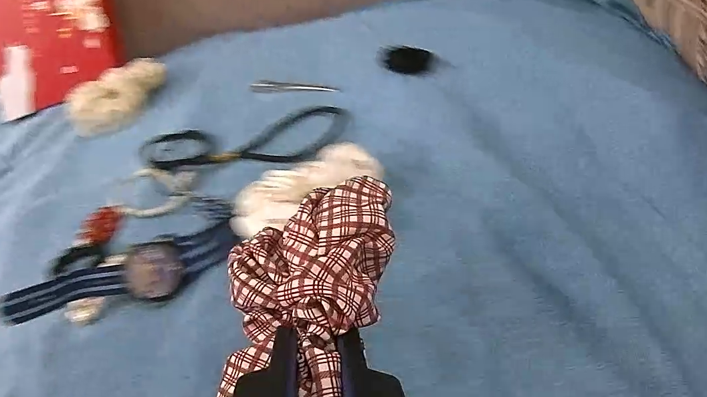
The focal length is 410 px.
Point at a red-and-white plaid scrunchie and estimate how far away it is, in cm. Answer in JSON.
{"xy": [309, 276], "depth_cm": 12.8}
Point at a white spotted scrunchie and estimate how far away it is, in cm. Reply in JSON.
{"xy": [101, 103], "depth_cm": 39.5}
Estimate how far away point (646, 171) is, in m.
0.22
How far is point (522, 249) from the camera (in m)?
0.21
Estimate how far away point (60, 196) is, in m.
0.34
